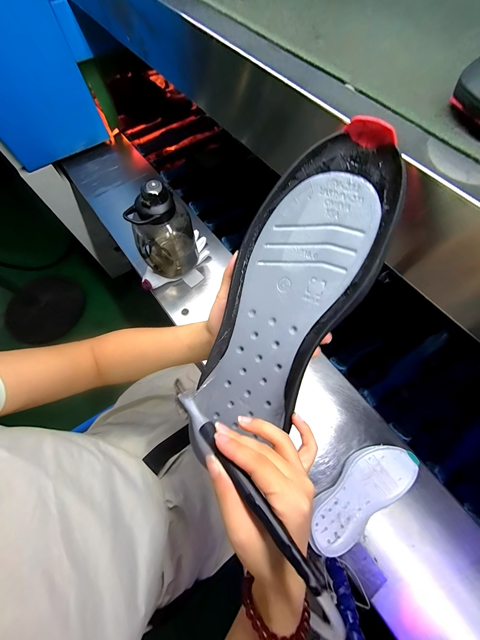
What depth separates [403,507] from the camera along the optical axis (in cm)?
44.2

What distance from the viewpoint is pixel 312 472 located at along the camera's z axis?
18.64 inches

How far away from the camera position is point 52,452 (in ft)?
0.68

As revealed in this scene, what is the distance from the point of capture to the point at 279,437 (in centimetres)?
20.5

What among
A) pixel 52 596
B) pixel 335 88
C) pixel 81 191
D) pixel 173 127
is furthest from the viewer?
pixel 173 127

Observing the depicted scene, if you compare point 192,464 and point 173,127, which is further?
point 173,127

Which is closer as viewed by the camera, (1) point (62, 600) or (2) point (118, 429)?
(1) point (62, 600)

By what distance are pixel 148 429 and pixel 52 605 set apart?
0.26 metres

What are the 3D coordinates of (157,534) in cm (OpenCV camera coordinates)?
(-8.6, 22.4, 24.9)

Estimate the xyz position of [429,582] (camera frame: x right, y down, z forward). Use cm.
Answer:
(32.1, 44.3, 40.5)

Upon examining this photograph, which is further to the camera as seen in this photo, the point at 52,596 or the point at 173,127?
the point at 173,127

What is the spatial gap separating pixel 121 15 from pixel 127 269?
971mm

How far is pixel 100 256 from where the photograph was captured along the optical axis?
1126 mm

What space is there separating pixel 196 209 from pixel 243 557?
844mm

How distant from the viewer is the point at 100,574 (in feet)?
0.57

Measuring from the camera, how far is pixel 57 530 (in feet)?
0.54

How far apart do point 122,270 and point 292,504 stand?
1317 millimetres

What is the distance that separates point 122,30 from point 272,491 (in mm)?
721

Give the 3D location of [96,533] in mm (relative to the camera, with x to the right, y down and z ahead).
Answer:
(-113, 169, 189)

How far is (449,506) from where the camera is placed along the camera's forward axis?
0.43m

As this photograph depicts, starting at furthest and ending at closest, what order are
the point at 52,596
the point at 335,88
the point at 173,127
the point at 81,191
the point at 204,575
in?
the point at 173,127 > the point at 81,191 > the point at 204,575 > the point at 335,88 > the point at 52,596

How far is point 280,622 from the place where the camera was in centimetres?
17.4

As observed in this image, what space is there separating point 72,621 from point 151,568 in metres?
0.10
